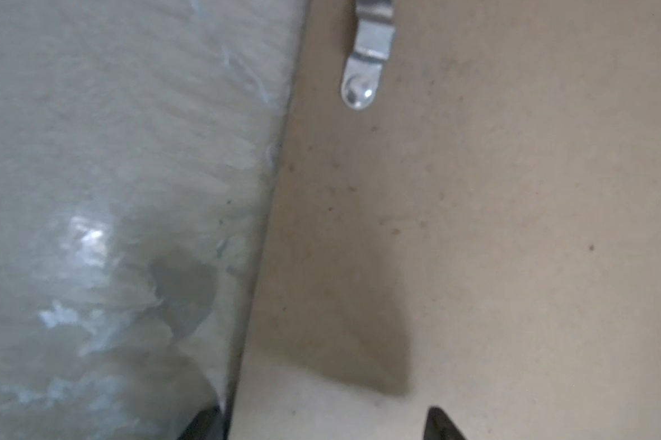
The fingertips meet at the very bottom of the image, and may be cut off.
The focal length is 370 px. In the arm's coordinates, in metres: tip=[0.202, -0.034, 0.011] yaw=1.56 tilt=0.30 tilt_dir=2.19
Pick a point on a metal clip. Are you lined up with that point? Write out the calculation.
Metal clip: pixel (373, 41)
Spot straight below the gripper: (316, 424)
Gap right in the image ≈ 0.010 m
Gap up in the image ≈ 0.085 m
Image right, in the arm's axes = (cos(yaw), sin(yaw)) = (cos(1.56), sin(1.56)) = (0.011, 1.000)
Image up, in the arm's axes = (-sin(yaw), cos(yaw)) = (-1.000, 0.011)
Move = gap right · image right + gap up · image up = 0.010 · (0.011, 1.000) + 0.085 · (-1.000, 0.011) = (-0.085, 0.011) m
New position = tip + move = (0.202, -0.034) + (-0.085, 0.011) = (0.117, -0.023) m
Length of the move = √((-0.085)² + 0.011²) = 0.086 m
Lined up (within 0.02 m)? 0.086 ≥ 0.02, so no
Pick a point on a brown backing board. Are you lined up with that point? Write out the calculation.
Brown backing board: pixel (574, 246)
Spot straight below the gripper: (316, 424)
Gap right in the image ≈ 0.069 m
Gap up in the image ≈ 0.041 m
Image right, in the arm's axes = (cos(yaw), sin(yaw)) = (cos(1.56), sin(1.56)) = (0.011, 1.000)
Image up, in the arm's axes = (-sin(yaw), cos(yaw)) = (-1.000, 0.011)
Move = gap right · image right + gap up · image up = 0.069 · (0.011, 1.000) + 0.041 · (-1.000, 0.011) = (-0.040, 0.069) m
New position = tip + move = (0.202, -0.034) + (-0.040, 0.069) = (0.162, 0.035) m
Length of the move = √((-0.040)² + 0.069²) = 0.080 m
Lined up (within 0.02 m)? 0.080 ≥ 0.02, so no
